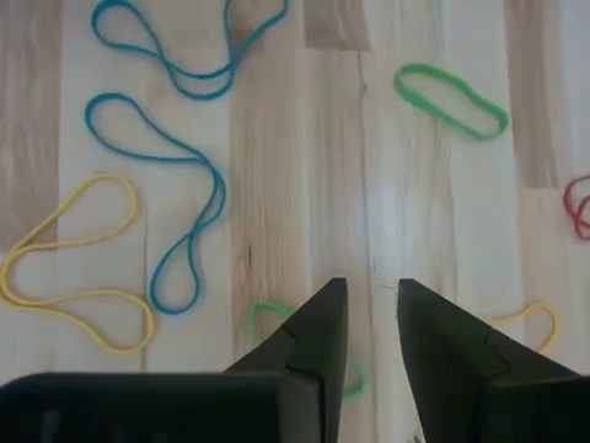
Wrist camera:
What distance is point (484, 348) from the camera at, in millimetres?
roughly 64 millimetres

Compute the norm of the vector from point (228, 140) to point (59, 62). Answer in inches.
roughly 4 inches

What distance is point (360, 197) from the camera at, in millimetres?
roughly 231 millimetres

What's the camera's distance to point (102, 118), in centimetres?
roughly 22 centimetres

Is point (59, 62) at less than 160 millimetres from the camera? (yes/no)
no

